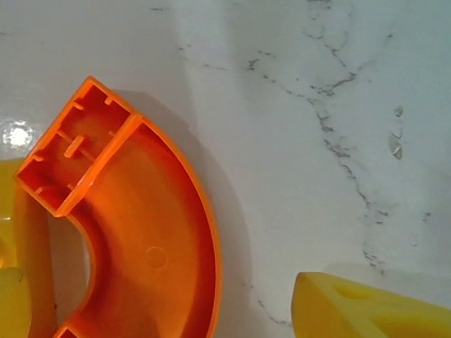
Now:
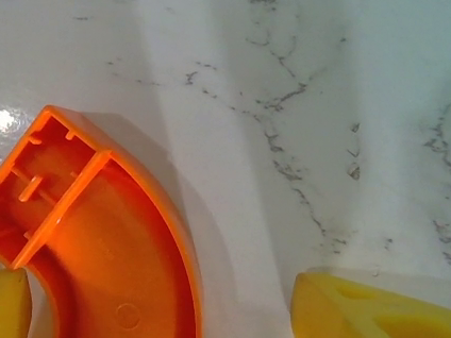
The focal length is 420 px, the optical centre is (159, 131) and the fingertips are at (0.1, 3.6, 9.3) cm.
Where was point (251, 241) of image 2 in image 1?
[301, 210]
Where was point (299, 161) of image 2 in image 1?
[347, 140]
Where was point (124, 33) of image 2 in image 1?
[195, 23]
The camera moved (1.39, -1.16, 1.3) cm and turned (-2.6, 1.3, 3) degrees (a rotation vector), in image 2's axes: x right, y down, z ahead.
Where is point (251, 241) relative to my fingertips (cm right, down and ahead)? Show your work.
In image 1: (301, 210)
Lens distortion: small
Corrected for the turn = (301, 210) rotated by (2.6, -1.3, -3) degrees = (293, 183)
Disparity in y = 183 − 241 = -58 px
Pixels from centre = 183 − 131 = 52 px
Depth = (focal length × move down − pixels from centre × move ahead) / disparity = (420 × (-1.16) − 52 × 1.3) / (-58) = (-487.2 − 67.6) / (-58) = -554.8 / (-58) = 9.6 cm
Right of the camera = (x − centre x) × depth / focal length = (251 − 159) × 9.6 / 420 = 2.1 cm
Down from the camera = (y − centre y) × depth / focal length = (241 − 131) × 9.6 / 420 = 2.5 cm
From the fingertips = (right, down, depth) − fingertips = (2.1, 2.5, 9.6) − (0.1, 3.6, 9.3) = (2.0, -1.1, 0.3) cm
Between the fingers? maybe
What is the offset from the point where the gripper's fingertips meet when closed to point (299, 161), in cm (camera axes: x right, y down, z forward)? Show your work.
In image 1: (347, 140)
Lens distortion: small
Corrected for the turn = (347, 140) rotated by (2.6, -1.3, -3) degrees = (335, 111)
Disparity in y = 111 − 161 = -50 px
Pixels from centre = 111 − 131 = -20 px
Depth = (focal length × move down − pixels from centre × move ahead) / disparity = (420 × (-1.16) − (-20) × 1.3) / (-50) = (-487.2 − (-26)) / (-50) = -461.2 / (-50) = 9.2 cm
Right of the camera = (x − centre x) × depth / focal length = (299 − 159) × 9.2 / 420 = 3.1 cm
Down from the camera = (y − centre y) × depth / focal length = (161 − 131) × 9.2 / 420 = 0.7 cm
From the fingertips = (right, down, depth) − fingertips = (3.1, 0.7, 9.2) − (0.1, 3.6, 9.3) = (3.0, -2.9, -0.1) cm
Between the fingers? no
